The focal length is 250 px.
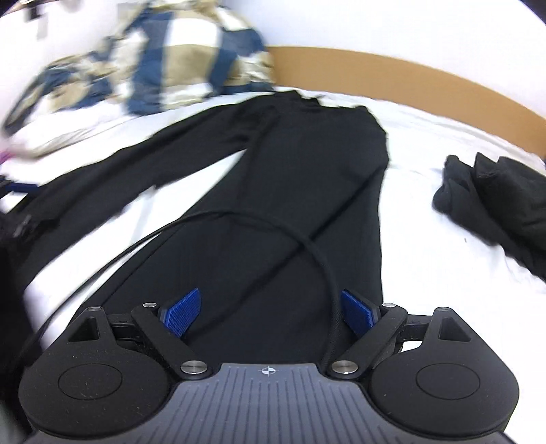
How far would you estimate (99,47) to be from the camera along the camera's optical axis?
0.599 m

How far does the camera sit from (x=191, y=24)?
0.649m

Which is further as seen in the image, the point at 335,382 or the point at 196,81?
the point at 196,81

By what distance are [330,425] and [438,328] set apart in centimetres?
5.5

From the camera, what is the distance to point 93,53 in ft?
1.971

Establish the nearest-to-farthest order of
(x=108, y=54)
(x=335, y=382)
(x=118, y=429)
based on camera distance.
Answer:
(x=118, y=429)
(x=335, y=382)
(x=108, y=54)

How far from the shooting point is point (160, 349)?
2.54 inches

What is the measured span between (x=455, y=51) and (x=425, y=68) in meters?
0.169

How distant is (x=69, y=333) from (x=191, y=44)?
947mm

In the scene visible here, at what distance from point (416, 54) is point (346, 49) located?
289mm

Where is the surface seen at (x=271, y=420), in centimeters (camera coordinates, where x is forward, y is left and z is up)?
(4.1, 0.0, -3.7)

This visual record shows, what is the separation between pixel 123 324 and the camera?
0.260ft

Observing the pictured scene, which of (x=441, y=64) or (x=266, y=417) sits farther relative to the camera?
(x=441, y=64)

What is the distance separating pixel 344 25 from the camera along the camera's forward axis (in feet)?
2.523

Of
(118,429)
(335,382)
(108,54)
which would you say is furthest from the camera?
(108,54)

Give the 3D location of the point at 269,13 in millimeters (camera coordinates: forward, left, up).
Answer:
(862, 5, 999)

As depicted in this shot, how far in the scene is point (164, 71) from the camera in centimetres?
69.4

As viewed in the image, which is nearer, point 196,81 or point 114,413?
point 114,413

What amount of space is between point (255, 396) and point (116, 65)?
3.235 feet

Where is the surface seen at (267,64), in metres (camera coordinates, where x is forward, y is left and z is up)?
(0.968, 0.012, 0.745)

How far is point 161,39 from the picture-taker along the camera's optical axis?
0.627 m

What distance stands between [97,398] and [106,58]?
1.020 metres

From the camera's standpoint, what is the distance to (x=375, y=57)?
77.7cm
